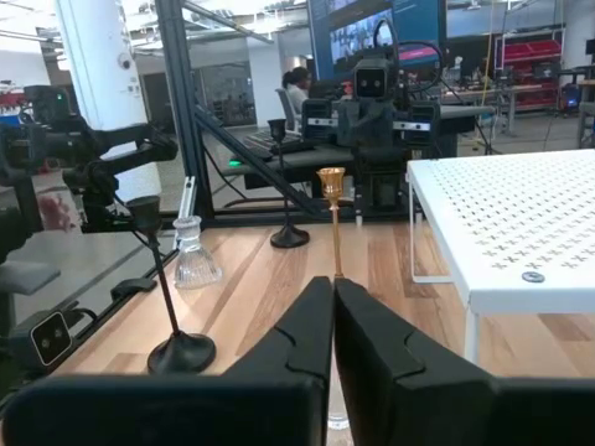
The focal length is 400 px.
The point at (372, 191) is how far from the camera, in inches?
around 30.3 in
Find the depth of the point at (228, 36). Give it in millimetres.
around 3692 mm
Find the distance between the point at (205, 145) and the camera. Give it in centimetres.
around 80.3 cm
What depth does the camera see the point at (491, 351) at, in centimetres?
around 37.8 cm
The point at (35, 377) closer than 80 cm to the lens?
yes
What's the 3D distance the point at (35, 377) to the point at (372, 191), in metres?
around 0.589 m
